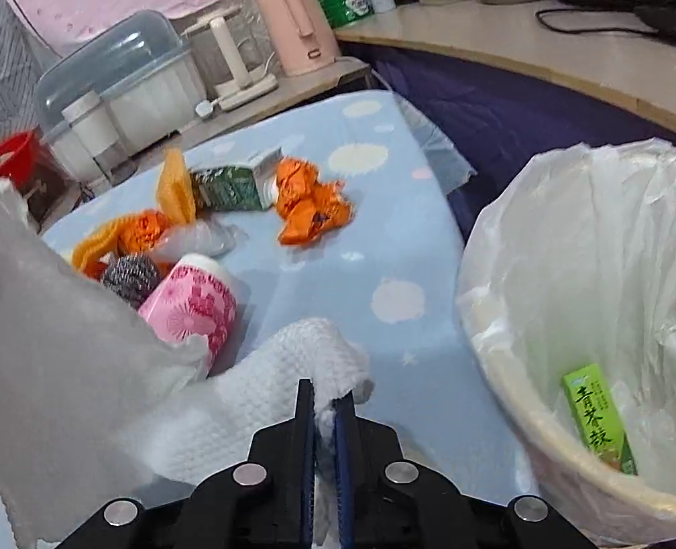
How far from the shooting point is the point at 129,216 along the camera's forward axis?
1.194 feet

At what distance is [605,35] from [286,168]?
47.4cm

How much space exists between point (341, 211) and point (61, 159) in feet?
2.623

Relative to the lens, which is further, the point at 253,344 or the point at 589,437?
the point at 589,437

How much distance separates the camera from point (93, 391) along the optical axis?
0.133 meters

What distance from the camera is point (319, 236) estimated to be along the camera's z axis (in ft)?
1.080

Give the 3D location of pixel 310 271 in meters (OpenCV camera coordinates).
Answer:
(-0.020, -0.002, 0.302)

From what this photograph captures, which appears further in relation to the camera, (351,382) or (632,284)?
(632,284)

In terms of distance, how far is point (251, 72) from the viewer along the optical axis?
2.751ft

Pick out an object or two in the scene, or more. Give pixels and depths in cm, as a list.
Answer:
- lined trash bin (656, 310): 28.5 cm
- white paper towel (67, 370): 12.8 cm

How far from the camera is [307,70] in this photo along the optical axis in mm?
870

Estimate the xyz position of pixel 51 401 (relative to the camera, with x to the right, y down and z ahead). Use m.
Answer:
(-0.105, 0.046, 0.121)

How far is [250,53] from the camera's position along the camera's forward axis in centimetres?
90.5

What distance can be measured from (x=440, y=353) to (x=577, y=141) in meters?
0.428

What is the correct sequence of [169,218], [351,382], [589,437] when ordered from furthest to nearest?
1. [169,218]
2. [589,437]
3. [351,382]

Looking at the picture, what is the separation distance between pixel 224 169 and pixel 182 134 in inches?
22.84

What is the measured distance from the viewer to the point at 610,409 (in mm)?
315

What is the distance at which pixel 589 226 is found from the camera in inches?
10.46
